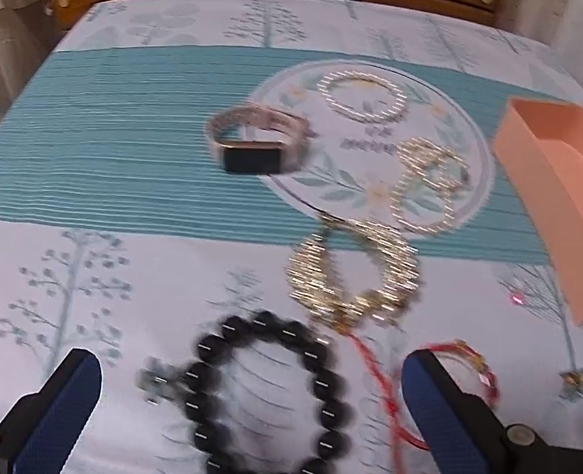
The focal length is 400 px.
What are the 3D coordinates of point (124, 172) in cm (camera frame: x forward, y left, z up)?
(26.3, 11.8, 4.6)

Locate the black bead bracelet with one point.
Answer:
[271, 415]

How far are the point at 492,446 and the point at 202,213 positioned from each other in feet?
0.697

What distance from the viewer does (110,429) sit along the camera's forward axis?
17.0 centimetres

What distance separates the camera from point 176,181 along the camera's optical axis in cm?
26.2

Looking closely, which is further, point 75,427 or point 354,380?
point 354,380

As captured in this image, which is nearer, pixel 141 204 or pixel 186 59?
pixel 141 204

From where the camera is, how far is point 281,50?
36.5cm

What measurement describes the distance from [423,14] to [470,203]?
0.333 metres

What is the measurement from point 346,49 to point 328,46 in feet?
0.063

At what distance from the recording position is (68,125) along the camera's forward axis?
29.0 centimetres

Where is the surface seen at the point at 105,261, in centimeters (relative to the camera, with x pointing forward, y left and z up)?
(22.3, 11.1, -1.5)

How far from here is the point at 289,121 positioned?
279mm

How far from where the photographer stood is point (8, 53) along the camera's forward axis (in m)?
0.829

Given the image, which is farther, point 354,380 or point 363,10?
point 363,10

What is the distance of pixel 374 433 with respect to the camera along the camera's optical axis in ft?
0.593

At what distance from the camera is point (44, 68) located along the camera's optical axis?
342mm

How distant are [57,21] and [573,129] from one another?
48.20 inches
